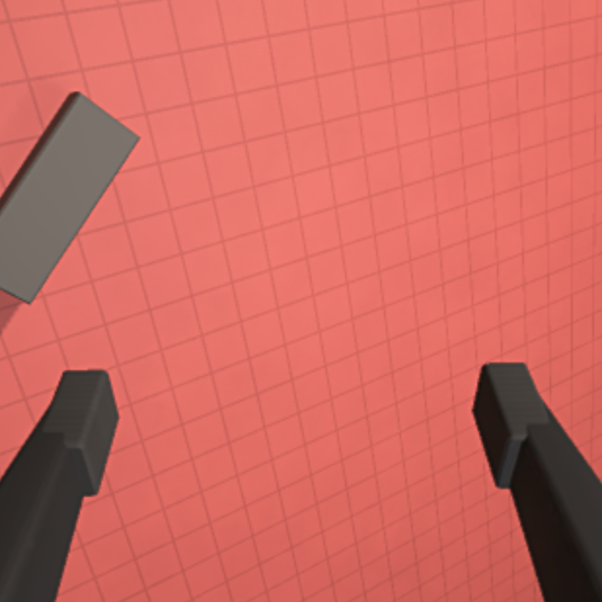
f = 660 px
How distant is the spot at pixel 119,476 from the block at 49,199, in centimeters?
19.4 centimeters

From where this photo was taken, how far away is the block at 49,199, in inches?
13.6 inches

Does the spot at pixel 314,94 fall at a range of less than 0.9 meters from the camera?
yes

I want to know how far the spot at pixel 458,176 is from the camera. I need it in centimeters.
50.8 centimeters

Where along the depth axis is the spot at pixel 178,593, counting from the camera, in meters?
0.484 meters

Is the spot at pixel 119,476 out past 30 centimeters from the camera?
yes

